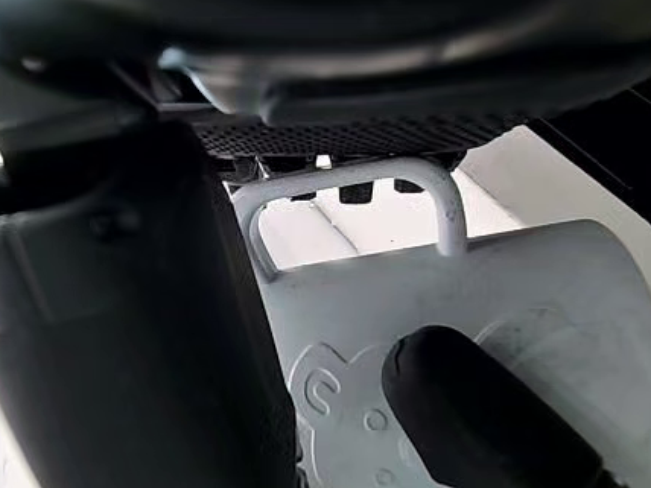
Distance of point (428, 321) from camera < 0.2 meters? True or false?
True.
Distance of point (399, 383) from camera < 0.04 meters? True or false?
False.
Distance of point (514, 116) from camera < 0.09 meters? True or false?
True.
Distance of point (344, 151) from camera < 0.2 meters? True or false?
True.
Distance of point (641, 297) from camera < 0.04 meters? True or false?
False.
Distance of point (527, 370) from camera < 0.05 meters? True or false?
False.
